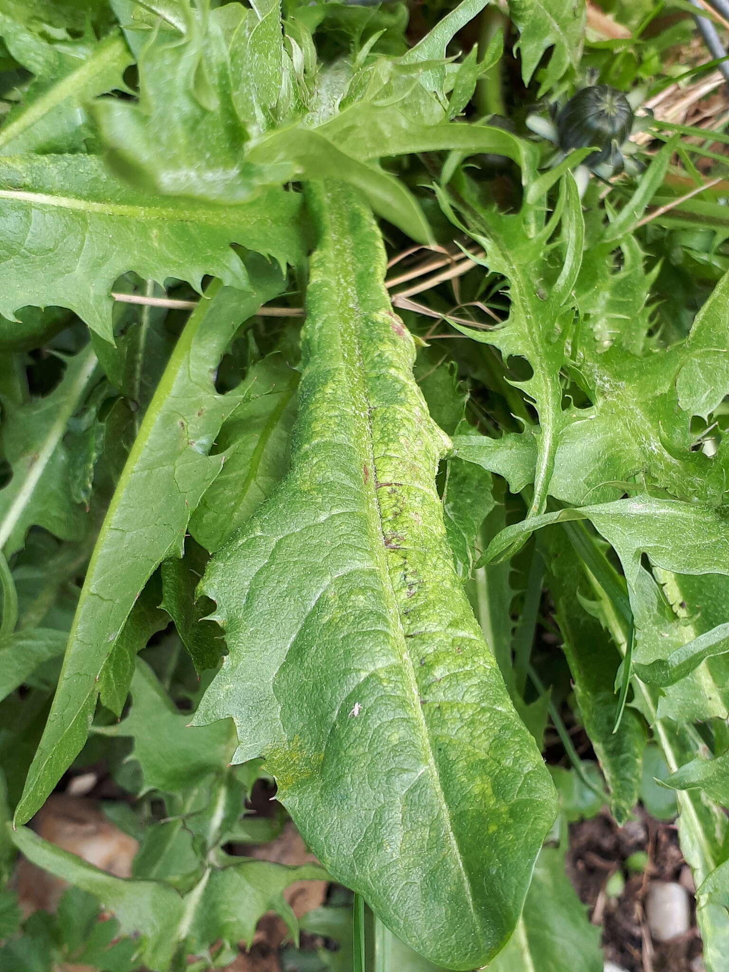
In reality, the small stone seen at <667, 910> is 1.2 cm wide.
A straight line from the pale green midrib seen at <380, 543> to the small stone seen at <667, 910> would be 16.5 cm long.
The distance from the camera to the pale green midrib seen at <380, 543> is 13.6 cm.
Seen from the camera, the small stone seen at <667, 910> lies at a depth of 23.5 cm.
